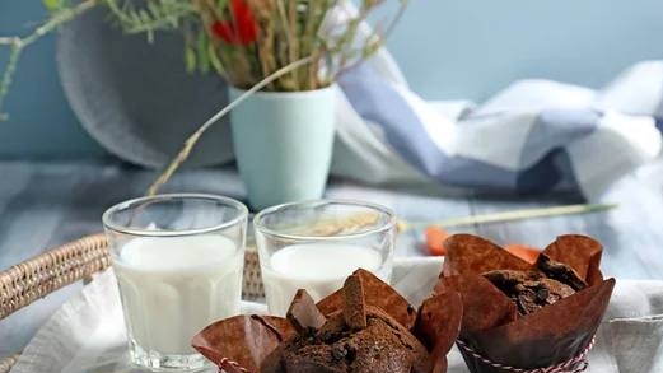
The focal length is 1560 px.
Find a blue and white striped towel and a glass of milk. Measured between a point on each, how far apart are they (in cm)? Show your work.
Blue and white striped towel: at (527, 127), depth ≈ 129.8 cm
Glass of milk: at (176, 273), depth ≈ 78.9 cm
Difference across the image ≈ 25.2 cm
Depth difference = 129.8 − 78.9 = 50.9 cm
Distance = √(difference across the image² + depth difference²) = √(25.2² + 50.9²) = 56.8 cm
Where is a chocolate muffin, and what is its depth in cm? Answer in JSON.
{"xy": [345, 359], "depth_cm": 69.2}
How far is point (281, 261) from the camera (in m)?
0.785
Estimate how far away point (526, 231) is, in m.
1.210
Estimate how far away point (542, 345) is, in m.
0.735
